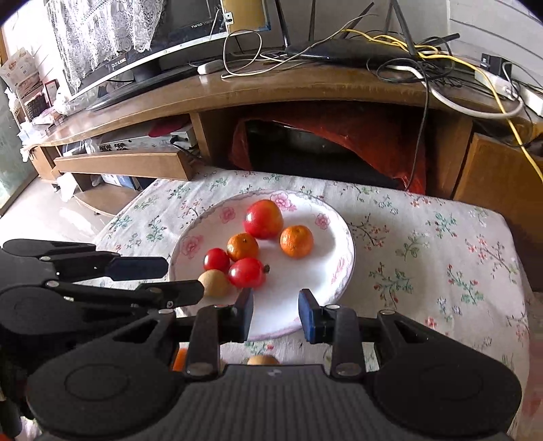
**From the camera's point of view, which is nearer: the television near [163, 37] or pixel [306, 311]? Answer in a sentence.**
Comparing the television near [163, 37] and pixel [306, 311], the smaller distance from the camera belongs to pixel [306, 311].

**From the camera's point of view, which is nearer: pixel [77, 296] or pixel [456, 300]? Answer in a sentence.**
Comparing pixel [77, 296] and pixel [456, 300], the smaller distance from the camera belongs to pixel [77, 296].

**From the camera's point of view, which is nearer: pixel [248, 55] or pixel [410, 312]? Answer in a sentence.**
Comparing pixel [248, 55] and pixel [410, 312], the smaller distance from the camera belongs to pixel [410, 312].

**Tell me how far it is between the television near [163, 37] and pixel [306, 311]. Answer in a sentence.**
The 3D distance between the television near [163, 37] and pixel [306, 311] comes to 675 millimetres.

